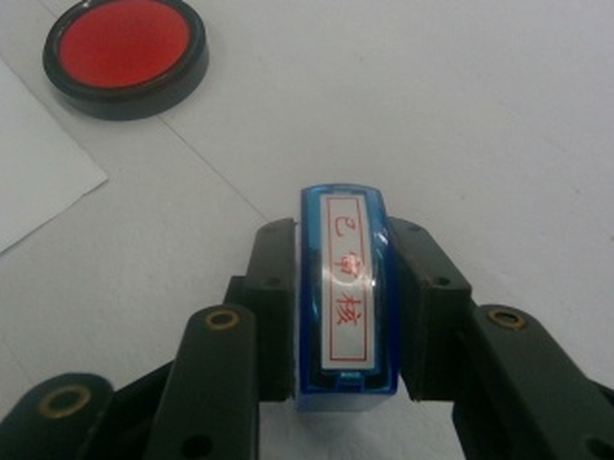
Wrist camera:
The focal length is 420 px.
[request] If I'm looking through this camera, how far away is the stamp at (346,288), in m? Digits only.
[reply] 0.086
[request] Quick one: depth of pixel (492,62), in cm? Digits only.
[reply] 19.3
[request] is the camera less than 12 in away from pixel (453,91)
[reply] yes
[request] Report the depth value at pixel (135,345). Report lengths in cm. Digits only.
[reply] 13.5
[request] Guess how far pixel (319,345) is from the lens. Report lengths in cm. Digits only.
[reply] 8.4
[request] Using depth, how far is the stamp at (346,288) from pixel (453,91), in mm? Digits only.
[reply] 135
